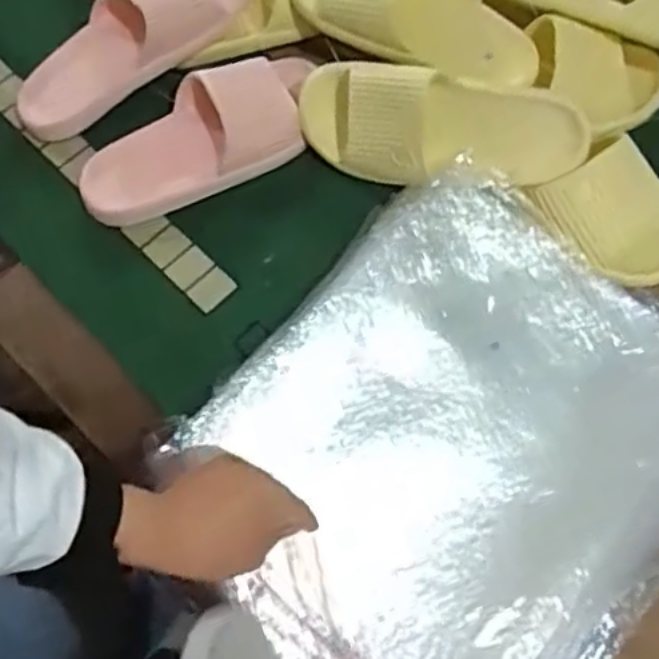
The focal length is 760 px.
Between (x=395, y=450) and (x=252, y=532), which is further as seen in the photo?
(x=395, y=450)

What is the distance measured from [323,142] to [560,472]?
1.160 ft

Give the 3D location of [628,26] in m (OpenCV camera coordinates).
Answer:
(0.270, -0.274, 0.692)

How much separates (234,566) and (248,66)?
462 millimetres

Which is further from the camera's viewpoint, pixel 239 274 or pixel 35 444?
pixel 239 274

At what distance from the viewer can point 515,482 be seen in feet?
2.016

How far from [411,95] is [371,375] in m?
0.244

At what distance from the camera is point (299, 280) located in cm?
67.9

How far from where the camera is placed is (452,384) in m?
0.633

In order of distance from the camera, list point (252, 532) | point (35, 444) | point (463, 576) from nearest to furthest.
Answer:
point (35, 444), point (252, 532), point (463, 576)

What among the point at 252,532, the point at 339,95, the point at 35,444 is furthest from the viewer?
the point at 339,95

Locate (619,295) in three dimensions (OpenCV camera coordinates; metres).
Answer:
(0.247, -0.030, 0.662)

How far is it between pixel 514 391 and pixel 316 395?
0.164 metres

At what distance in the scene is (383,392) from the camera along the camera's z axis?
2.041 feet

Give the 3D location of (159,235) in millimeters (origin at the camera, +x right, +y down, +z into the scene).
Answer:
(-156, -86, 691)

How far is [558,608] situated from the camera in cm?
57.2

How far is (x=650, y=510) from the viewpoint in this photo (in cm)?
60.6

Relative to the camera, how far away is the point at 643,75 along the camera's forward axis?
716 mm

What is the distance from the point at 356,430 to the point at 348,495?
0.051m

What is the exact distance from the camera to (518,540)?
1.959 feet

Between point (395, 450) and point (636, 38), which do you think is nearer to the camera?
point (395, 450)

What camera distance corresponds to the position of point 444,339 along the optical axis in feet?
2.097

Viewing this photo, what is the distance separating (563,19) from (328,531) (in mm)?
498
